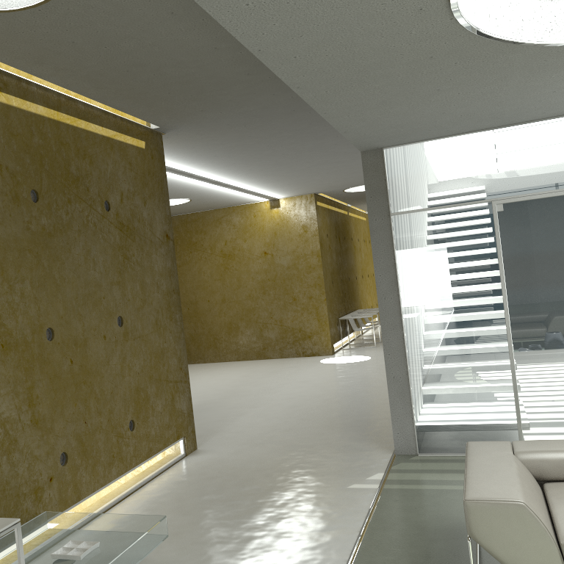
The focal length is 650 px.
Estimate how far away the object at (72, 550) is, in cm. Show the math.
Edge pixels: (51, 556), (99, 543)
Real span ≈ 27.4 cm
Span in pixels = √((99 - 51)² + (556 - 543)²) = 50 px
Depth = focal length × real span / span in pixels = 650 × 27.4 / 50 = 356.2 cm
